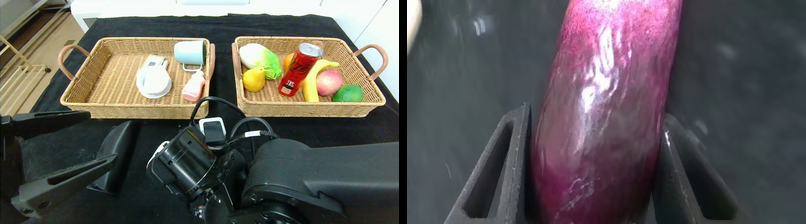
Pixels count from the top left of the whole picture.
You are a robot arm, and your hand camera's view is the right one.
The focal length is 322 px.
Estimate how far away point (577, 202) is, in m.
0.113
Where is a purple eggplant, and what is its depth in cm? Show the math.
Location: (613, 100)
Opposite edges: (540, 111), (660, 130)
Apparent size = sqrt((660 - 540)**2 + (130 - 111)**2) = 121 px
Real size ~ 4.5 cm
Distance = focal length * real size / apparent size = 322 * 4.5 / 121 = 12.0 cm
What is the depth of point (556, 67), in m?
0.118
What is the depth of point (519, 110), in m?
0.132
